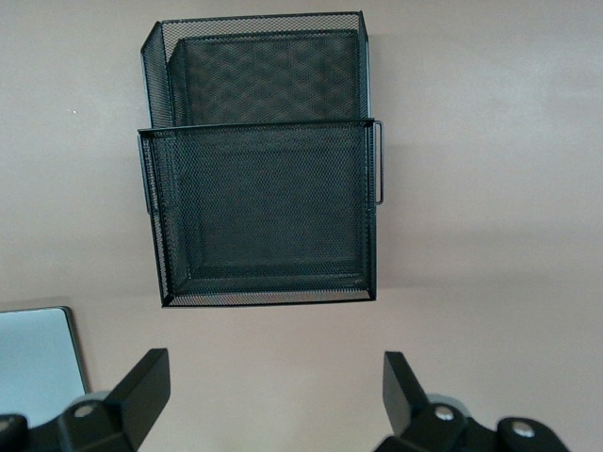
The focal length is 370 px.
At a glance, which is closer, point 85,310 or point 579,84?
point 579,84

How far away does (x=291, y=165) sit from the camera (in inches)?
20.73

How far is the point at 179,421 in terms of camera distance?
0.621 metres

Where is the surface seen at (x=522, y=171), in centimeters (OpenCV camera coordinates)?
(31.9, -8.1, 52.7)

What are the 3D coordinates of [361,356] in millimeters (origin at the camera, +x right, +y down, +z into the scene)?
(93, 209, 590)

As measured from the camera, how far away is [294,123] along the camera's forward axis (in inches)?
14.76

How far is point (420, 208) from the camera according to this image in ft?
1.773

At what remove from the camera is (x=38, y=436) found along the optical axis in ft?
0.334

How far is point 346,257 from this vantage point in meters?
0.549

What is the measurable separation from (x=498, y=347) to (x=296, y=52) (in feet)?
1.799

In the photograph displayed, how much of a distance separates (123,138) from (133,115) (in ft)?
0.122

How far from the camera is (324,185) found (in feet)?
1.741

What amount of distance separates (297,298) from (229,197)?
201 mm

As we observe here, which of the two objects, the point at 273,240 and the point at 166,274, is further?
the point at 273,240

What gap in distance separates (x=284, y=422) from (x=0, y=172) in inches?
23.44

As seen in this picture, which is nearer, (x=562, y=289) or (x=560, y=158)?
(x=560, y=158)

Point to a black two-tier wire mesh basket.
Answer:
[254, 130]

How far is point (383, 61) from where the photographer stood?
1.647ft
